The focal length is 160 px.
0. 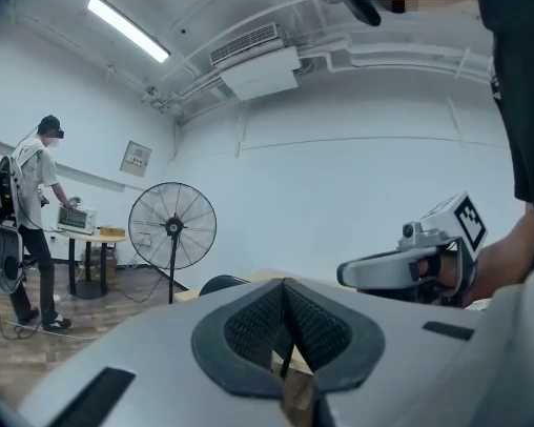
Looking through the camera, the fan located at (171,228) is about 1.29 m away.
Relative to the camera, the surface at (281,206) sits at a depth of 1.69 m.
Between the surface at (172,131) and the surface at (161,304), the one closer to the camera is the surface at (161,304).
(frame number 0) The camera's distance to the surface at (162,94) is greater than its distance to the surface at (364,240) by 0.96 m.
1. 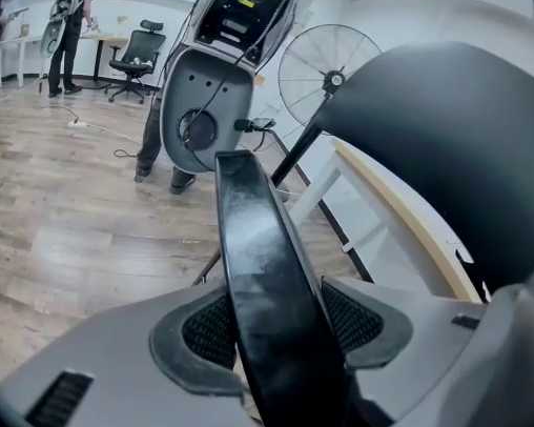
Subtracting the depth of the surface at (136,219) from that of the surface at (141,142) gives 0.36 m.
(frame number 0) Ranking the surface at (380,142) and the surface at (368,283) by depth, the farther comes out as the surface at (380,142).
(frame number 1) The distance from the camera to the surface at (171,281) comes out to 0.64 m.
